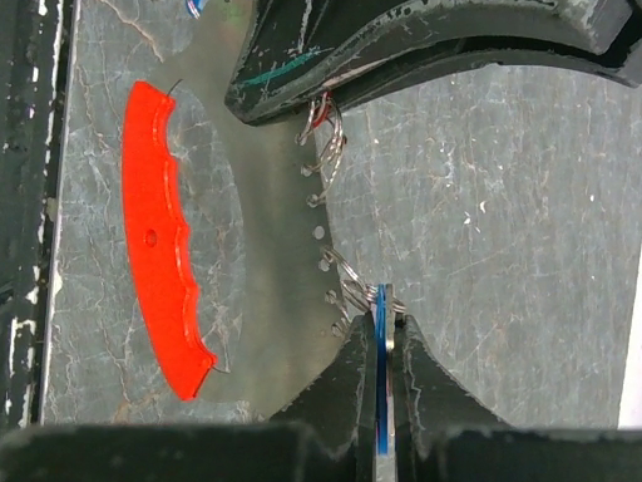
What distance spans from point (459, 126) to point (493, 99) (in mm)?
55

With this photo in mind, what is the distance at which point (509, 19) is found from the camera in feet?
0.35

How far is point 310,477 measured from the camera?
3.8 centimetres

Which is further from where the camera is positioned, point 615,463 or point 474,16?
point 474,16

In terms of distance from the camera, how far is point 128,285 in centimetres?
33.6

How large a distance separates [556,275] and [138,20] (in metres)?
0.48

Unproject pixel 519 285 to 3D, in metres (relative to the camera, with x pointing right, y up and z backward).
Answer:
(0.210, -0.047, -0.548)

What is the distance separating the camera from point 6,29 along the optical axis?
296 mm

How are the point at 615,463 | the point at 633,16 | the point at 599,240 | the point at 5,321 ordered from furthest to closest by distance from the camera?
1. the point at 599,240
2. the point at 5,321
3. the point at 633,16
4. the point at 615,463

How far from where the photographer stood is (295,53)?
16.1 centimetres

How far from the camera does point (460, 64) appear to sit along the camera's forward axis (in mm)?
149

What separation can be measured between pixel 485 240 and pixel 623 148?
0.29 metres

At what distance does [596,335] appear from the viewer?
2.120 ft

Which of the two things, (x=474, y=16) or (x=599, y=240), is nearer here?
(x=474, y=16)

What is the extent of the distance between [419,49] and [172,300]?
120 millimetres

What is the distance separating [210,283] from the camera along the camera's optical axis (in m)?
0.36

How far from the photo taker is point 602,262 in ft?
2.10

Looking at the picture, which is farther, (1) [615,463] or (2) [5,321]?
(2) [5,321]

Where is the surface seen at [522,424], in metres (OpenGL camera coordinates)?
(0.224, -0.205, -0.572)

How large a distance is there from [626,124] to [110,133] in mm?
604

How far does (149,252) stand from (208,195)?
0.512 feet

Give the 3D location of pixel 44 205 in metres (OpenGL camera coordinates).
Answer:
(-0.145, 0.019, -0.311)

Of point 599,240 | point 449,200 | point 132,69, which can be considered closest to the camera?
point 132,69
